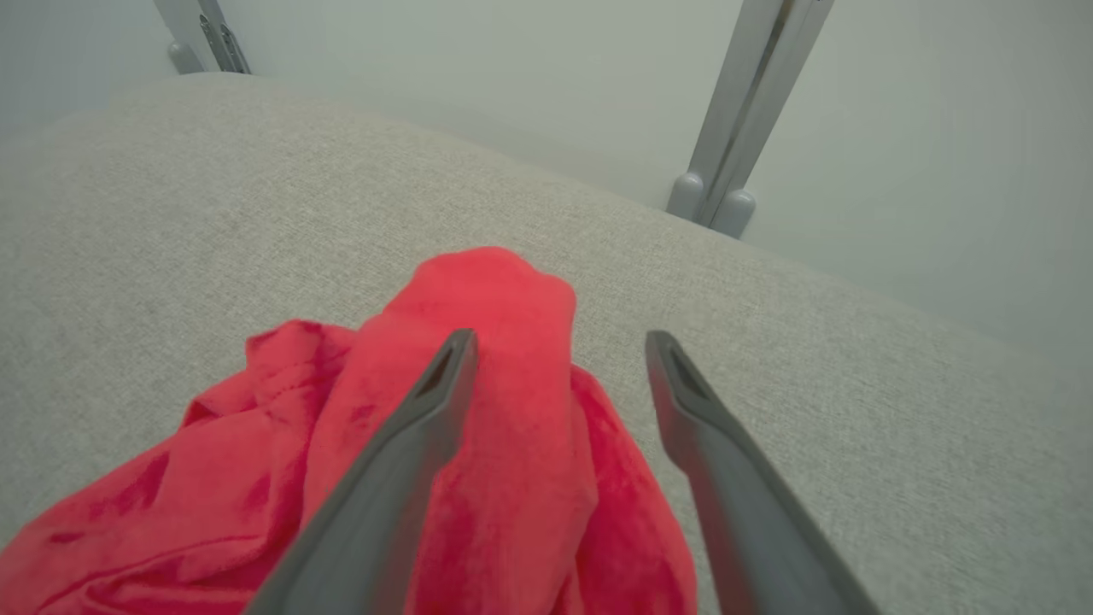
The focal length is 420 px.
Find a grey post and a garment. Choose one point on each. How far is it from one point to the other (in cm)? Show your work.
Grey post: at (725, 162), depth: about 52.3 cm
Garment: at (513, 289), depth: about 13.4 cm
Offset in the image plane: about 29.2 cm
Depth offset = 52.3 - 13.4 = 38.9 cm
Distance = sqrt(offset in the image plane^2 + depth offset^2) = sqrt(29.2^2 + 38.9^2) = 48.6 cm
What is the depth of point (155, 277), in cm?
23.2
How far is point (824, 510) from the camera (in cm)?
17.2
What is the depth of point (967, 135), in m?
0.382
